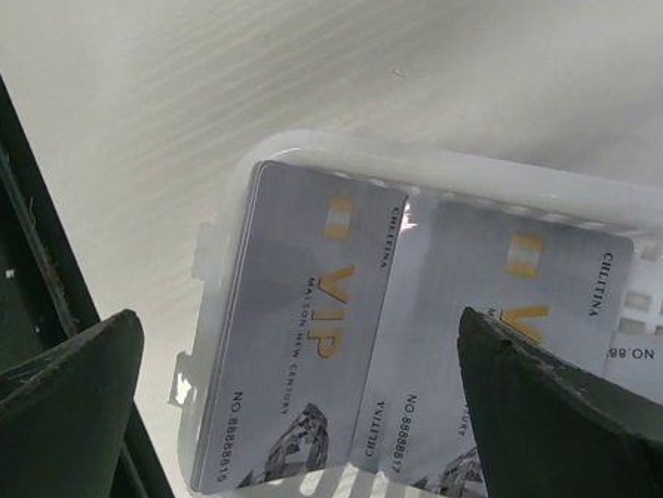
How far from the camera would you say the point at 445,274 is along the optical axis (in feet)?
0.55

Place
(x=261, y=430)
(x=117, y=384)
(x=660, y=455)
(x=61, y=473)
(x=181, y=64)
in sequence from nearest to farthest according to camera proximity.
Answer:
(x=660, y=455) < (x=61, y=473) < (x=117, y=384) < (x=261, y=430) < (x=181, y=64)

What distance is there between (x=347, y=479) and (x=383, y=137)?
0.335 ft

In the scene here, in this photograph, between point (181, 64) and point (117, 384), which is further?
point (181, 64)

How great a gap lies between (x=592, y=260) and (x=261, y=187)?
3.61 inches

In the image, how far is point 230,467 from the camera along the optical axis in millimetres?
148

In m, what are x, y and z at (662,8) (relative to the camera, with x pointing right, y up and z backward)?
(0.089, 0.065, -0.158)

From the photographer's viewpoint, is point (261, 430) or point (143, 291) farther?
point (143, 291)

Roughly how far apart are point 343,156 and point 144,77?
8.3 cm

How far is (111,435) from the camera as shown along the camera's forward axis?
12.3 centimetres

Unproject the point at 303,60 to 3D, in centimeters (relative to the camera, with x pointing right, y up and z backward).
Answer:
(-0.9, 5.8, -17.8)

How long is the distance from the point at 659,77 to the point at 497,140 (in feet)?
0.15

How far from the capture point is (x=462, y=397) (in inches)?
6.66

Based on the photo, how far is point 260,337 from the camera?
145 millimetres

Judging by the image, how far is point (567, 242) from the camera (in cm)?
15.9

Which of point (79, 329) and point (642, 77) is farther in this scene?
point (79, 329)

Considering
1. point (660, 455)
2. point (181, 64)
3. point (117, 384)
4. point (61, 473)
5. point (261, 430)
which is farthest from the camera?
point (181, 64)

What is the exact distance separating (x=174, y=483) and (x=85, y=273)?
7.9cm

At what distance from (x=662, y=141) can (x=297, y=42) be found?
0.11 metres

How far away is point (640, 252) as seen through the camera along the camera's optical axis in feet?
0.52

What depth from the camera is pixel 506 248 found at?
0.16 metres

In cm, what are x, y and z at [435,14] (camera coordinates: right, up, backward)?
(3.0, 6.9, -16.9)

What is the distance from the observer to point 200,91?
0.19 m
